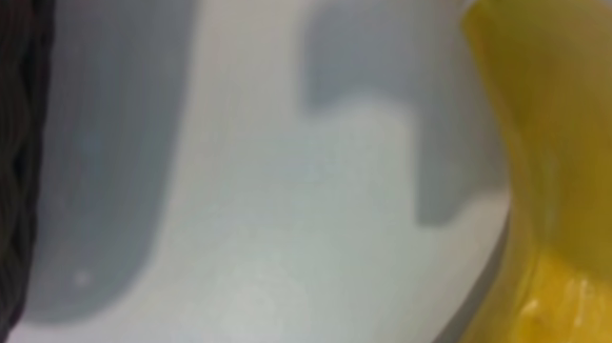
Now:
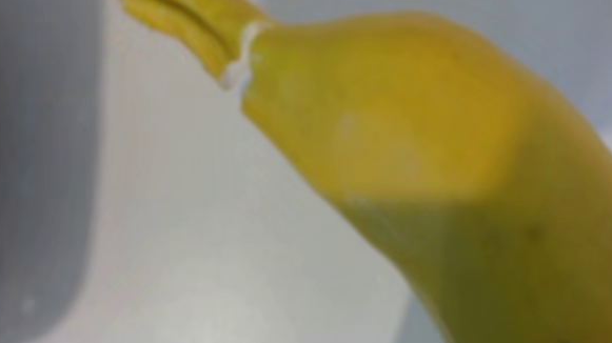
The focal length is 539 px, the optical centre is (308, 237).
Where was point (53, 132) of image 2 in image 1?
[99, 90]
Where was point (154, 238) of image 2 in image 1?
[204, 228]
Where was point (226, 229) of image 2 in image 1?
[291, 227]
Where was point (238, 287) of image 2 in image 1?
[296, 296]
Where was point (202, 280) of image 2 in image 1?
[256, 283]
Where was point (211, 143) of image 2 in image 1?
[284, 122]
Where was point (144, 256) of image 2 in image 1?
[191, 248]
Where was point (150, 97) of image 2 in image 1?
[217, 59]
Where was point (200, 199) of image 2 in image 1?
[264, 188]
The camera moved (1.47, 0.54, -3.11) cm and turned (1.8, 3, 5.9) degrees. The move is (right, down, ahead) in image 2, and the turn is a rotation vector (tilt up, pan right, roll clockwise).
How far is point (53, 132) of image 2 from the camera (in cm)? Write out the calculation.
Same point in image 1: (99, 90)
Lens distortion: small
Without the rotation = (99, 90) rotated by (-1.8, -3, -5.9) degrees = (54, 129)
Disparity in y = 129 - 132 = -3 px, too small to triangulate
Estimated depth ≈ 17.6 cm
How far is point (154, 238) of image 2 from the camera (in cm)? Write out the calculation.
Same point in image 1: (204, 228)
Lens distortion: small
Without the rotation = (204, 228) rotated by (-1.8, -3, -5.9) degrees = (175, 257)
Disparity in x = 175 - 154 = 21 px
Pixels from centre = 175 - 308 = -133 px
Depth = (focal length * move right - pixels from centre * move ahead) / disparity = (539 * 1.47 - (-133) * (-3.11)) / 21 = (792.33 - 413.63) / 21 = 378.7 / 21 = 18.0 cm
